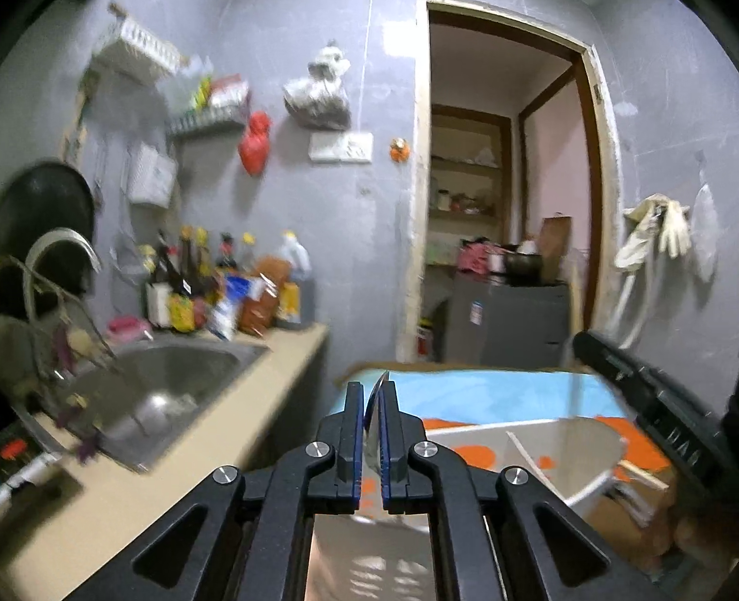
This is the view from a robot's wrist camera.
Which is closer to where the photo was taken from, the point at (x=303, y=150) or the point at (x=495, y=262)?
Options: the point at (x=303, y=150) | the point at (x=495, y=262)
the point at (x=303, y=150)
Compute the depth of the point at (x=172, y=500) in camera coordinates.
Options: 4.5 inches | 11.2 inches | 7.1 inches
7.1 inches
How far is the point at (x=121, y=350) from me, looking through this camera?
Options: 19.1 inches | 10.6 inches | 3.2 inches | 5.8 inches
19.1 inches
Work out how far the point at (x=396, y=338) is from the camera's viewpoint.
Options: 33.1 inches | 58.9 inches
33.1 inches
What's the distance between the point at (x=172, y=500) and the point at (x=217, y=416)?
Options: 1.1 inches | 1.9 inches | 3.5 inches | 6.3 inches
6.3 inches
